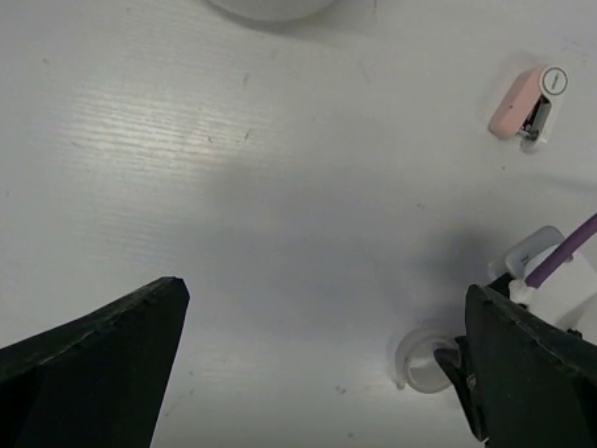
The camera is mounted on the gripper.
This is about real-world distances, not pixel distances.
direct distance the point at x=309, y=442–the point at x=138, y=220:
219 mm
range to the point at x=328, y=45:
383 mm
dist the point at x=328, y=45 to the point at x=81, y=7:
169 mm
distance from camera to the point at x=138, y=220:
379 mm
the point at x=481, y=198 depth (from camera):
412 mm
line length the point at x=201, y=353 to the point at x=186, y=242:
85 mm
